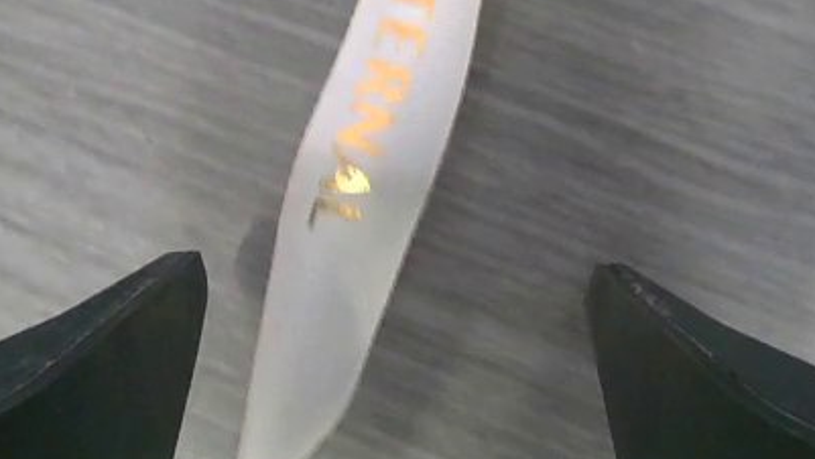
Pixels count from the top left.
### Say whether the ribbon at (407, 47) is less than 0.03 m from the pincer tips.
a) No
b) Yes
a

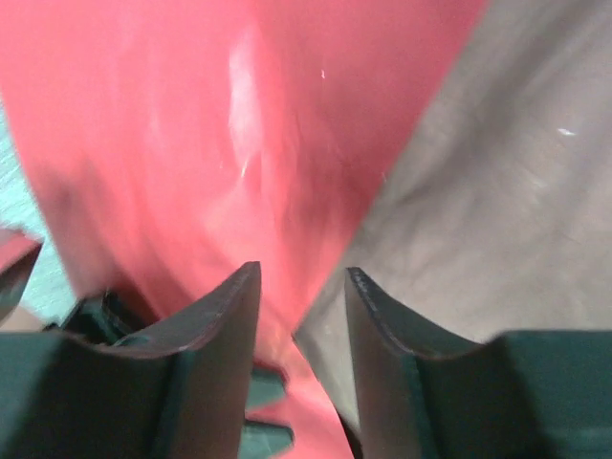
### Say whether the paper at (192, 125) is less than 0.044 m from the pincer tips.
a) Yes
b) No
b

